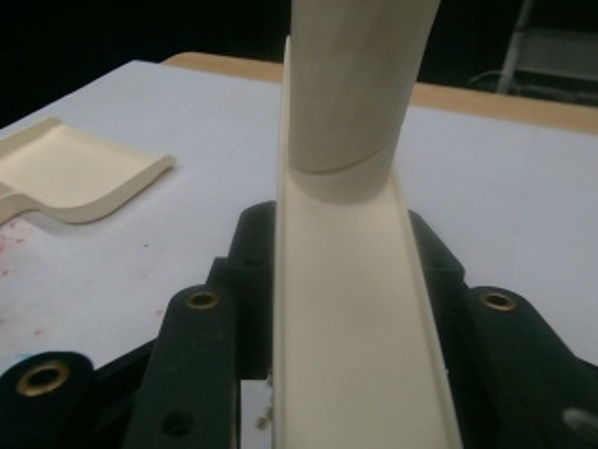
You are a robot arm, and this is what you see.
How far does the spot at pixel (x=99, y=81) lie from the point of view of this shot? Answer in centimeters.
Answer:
I'd say 52.0 cm.
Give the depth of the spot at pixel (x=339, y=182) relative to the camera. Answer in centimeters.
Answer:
Estimated at 9.3 cm.
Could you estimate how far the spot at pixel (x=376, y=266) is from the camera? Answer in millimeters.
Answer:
About 82 mm from the camera.
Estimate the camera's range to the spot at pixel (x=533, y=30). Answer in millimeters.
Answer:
Maybe 1365 mm.
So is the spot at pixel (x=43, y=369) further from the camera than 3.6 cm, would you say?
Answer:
yes
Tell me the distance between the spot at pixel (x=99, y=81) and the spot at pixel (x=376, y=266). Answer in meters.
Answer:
My estimate is 0.552 m.
